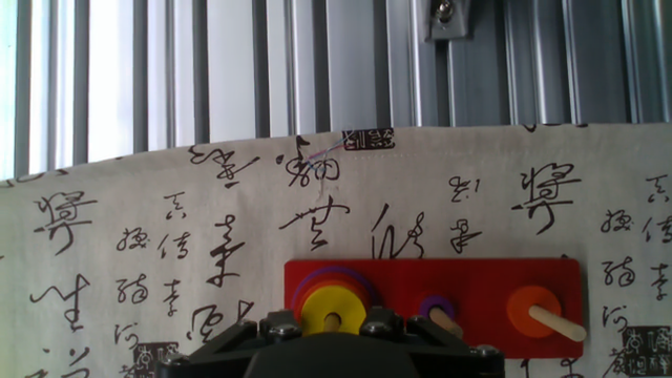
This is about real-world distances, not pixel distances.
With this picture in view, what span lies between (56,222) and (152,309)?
8.5cm

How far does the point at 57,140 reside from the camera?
0.314 metres

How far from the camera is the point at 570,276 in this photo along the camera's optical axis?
28.9cm

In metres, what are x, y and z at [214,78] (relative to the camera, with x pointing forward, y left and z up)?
(0.316, 0.083, 0.071)

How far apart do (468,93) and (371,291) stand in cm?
14.2

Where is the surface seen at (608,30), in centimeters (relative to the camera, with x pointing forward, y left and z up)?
(31.1, -17.6, 10.0)

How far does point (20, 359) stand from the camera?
0.988 feet

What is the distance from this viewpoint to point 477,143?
30.0cm

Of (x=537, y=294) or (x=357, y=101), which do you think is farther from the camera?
(x=357, y=101)

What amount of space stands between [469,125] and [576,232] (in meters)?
0.095

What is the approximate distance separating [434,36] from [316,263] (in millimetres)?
165

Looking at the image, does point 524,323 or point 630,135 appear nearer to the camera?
point 524,323

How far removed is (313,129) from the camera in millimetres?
312

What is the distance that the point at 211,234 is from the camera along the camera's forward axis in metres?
0.305

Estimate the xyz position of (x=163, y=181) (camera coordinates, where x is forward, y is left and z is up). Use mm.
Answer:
(305, 113, 2)

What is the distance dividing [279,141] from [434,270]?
12.4 centimetres

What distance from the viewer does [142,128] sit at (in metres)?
0.314

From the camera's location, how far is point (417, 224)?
0.304 m

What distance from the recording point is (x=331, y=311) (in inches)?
10.36

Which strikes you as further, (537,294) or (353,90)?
(353,90)

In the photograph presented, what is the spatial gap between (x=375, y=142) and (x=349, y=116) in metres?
0.028
